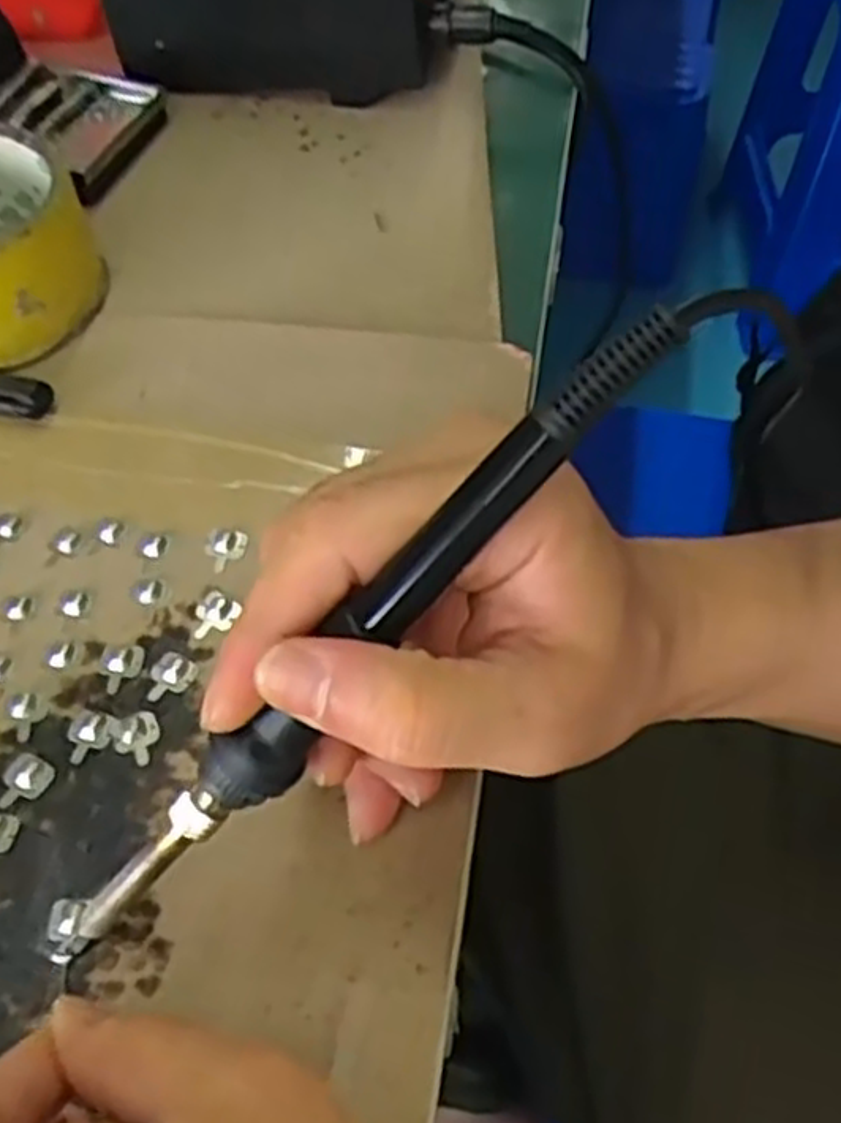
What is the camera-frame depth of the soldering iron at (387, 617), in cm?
23.1
